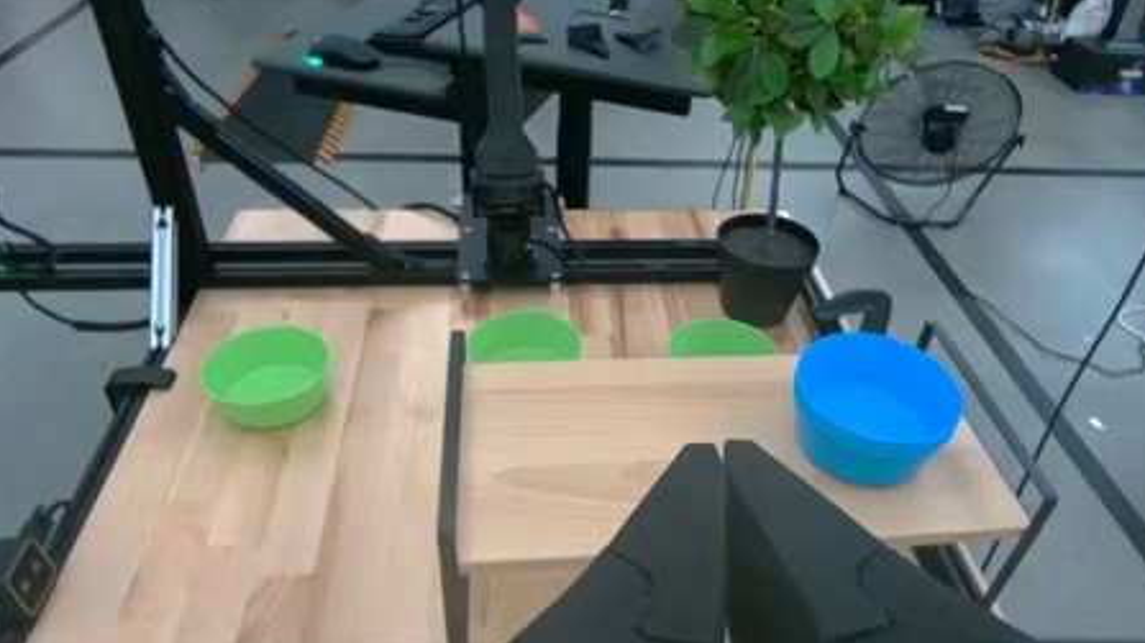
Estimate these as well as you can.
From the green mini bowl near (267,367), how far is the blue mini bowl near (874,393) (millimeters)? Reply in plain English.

Taking depth into account, the green mini bowl near (267,367) and the blue mini bowl near (874,393) are 589 mm apart.

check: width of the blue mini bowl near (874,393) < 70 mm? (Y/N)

N

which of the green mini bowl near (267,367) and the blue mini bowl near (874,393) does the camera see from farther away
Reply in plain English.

Seen from the camera, of the green mini bowl near (267,367) and the blue mini bowl near (874,393) the further one is the green mini bowl.

